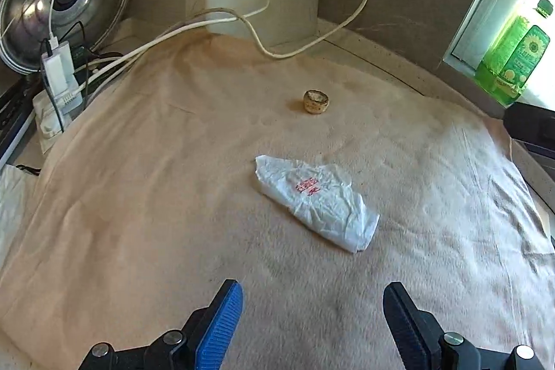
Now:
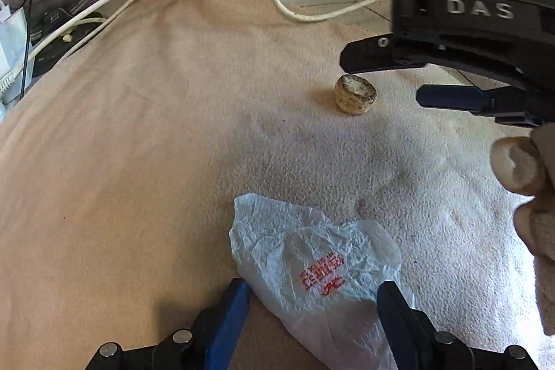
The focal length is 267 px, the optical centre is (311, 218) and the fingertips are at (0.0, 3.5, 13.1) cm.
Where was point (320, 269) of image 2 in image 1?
[306, 184]
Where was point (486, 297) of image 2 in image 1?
[414, 201]
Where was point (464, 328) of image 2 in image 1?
[399, 215]
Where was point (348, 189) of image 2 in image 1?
[317, 151]
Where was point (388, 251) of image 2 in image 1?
[343, 178]
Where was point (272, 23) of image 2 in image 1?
[258, 62]
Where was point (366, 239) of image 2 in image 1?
[330, 173]
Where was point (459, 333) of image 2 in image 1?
[397, 218]
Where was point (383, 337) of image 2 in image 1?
[346, 213]
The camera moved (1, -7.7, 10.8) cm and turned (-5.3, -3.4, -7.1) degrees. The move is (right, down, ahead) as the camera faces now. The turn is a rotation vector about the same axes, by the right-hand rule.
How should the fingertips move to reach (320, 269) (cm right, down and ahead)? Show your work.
Match in image 1: (306, 184)
Lens distortion: small
Without the rotation = (306, 184) rotated by (5.3, 3.4, 7.1) degrees = (328, 159)
Shift in y = 159 − 269 = -110 px
Pixels from centre = 159 − 218 = -59 px
Depth = (focal length × move down − pixels from centre × move ahead) / shift = (267 × (-7.7) − (-59) × 10.8) / (-110) = (-2055.9 − (-637.2)) / (-110) = -1418.7 / (-110) = 12.9 cm
Right of the camera = (x − centre x) × depth / focal length = (320 − 311) × 12.9 / 267 = 0.4 cm
Down from the camera = (y − centre y) × depth / focal length = (269 − 218) × 12.9 / 267 = 2.5 cm
Offset = (right, down, depth) − fingertips = (0.4, 2.5, 12.9) − (0.0, 3.5, 13.1) = (0.4, -1.0, -0.2) cm
Between the fingers? maybe
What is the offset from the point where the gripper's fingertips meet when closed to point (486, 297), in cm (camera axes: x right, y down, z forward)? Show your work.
Match in image 1: (414, 201)
Lens distortion: too large to triangulate
Estimated depth ≈ 13.8 cm
Right of the camera ≈ 11.2 cm
Down from the camera ≈ 5.0 cm
Offset = (right, down, depth) − fingertips = (11.2, 5.0, 13.8) − (0.0, 3.5, 13.1) = (11.2, 1.5, 0.7) cm
Between the fingers? no
